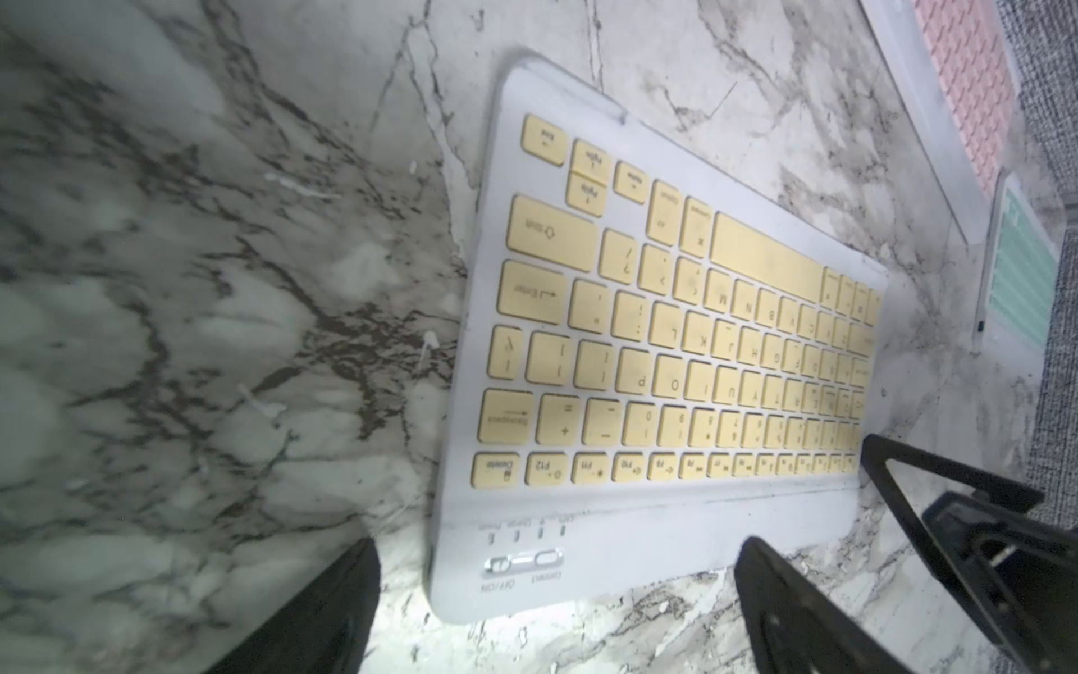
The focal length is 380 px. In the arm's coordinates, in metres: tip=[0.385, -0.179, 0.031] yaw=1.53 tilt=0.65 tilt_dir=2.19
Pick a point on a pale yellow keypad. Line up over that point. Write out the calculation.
Pale yellow keypad: pixel (507, 338)
Where the gripper would land: (518, 521)
Offset right in the image ≈ -0.002 m
Offset up in the image ≈ 0.051 m
Image right, in the arm's axes = (cos(yaw), sin(yaw)) = (cos(1.53), sin(1.53)) = (0.041, 0.999)
Image up, in the arm's axes = (-sin(yaw), cos(yaw)) = (-0.999, 0.041)
Move = offset right × image right + offset up × image up = -0.002 × (0.041, 0.999) + 0.051 × (-0.999, 0.041) = (-0.051, 0.000) m
New position = tip + move = (0.385, -0.179) + (-0.051, 0.000) = (0.334, -0.179) m
Distance to move = √((-0.051)² + 0.000²) = 0.051 m
Already lined up (within 0.02 m)? 0.051 ≥ 0.02, so no
